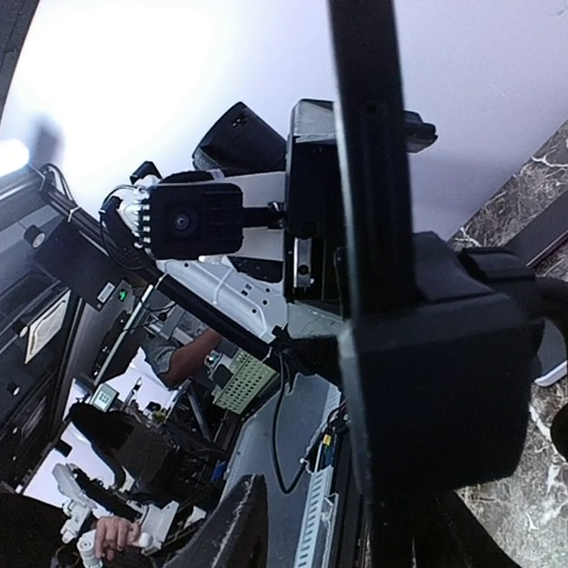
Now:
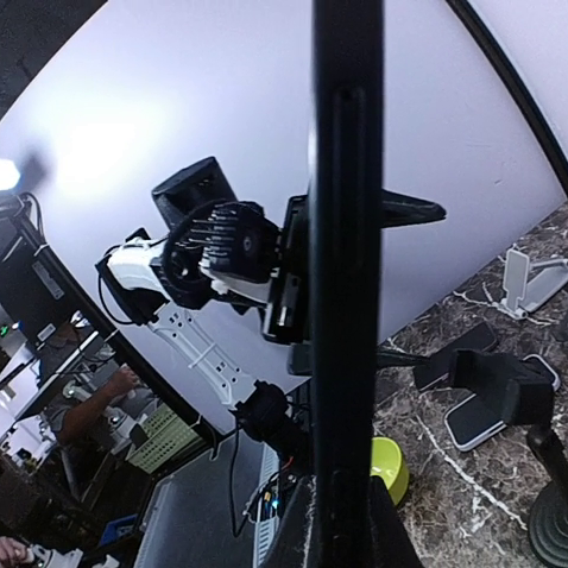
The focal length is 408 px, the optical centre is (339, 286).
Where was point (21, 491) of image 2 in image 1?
[152, 446]
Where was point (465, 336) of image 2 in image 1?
[547, 212]
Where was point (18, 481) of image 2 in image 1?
[149, 436]
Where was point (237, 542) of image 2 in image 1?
[289, 498]
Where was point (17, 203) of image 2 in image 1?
[36, 178]
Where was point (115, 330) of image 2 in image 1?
[163, 274]
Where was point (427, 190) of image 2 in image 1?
[471, 37]
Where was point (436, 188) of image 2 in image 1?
[483, 32]
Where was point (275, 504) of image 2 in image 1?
[332, 449]
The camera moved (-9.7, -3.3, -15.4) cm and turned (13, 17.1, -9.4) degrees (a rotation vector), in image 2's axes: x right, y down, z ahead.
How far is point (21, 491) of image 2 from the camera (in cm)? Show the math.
Match in image 1: (152, 446)
Lens distortion: too large to triangulate
Depth ≈ 182.1 cm
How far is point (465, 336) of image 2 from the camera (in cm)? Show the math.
Match in image 1: (547, 212)
Lens distortion: too large to triangulate
Depth ≈ 63.4 cm
